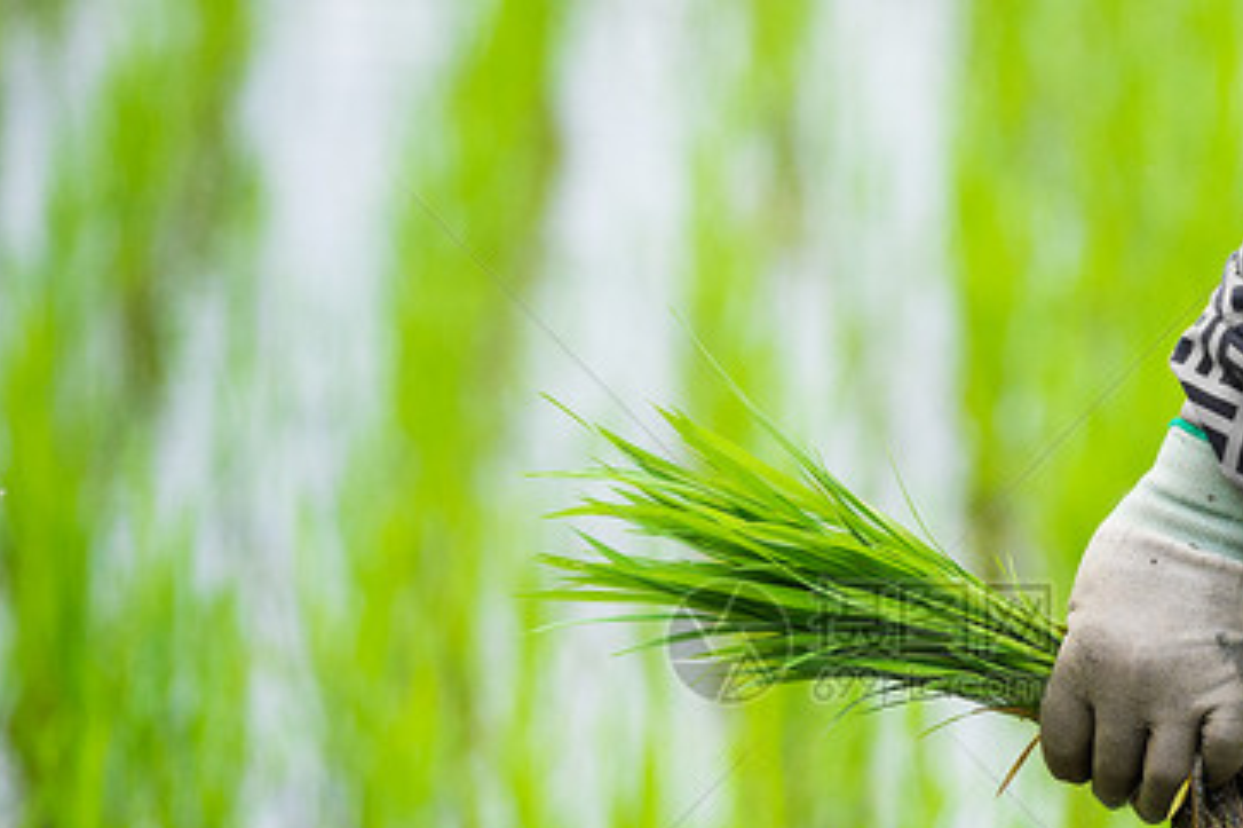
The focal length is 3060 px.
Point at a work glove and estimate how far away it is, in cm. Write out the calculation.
Location: (1162, 637)
Endpoints: (1117, 805), (1210, 448)
Size in pixels = sqrt((1210 - 1117)^2 + (805 - 448)^2) = 369 px
Physical size: about 14.4 cm
Depth = focal length * physical size / size in pixels = 3060 * 14.4 / 369 = 119.4 cm
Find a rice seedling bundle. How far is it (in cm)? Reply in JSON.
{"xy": [980, 647], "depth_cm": 133.0}
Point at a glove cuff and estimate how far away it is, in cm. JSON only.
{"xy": [1203, 503], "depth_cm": 118.5}
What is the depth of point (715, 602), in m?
1.36
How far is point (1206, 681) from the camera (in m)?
1.20
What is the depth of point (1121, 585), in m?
1.20
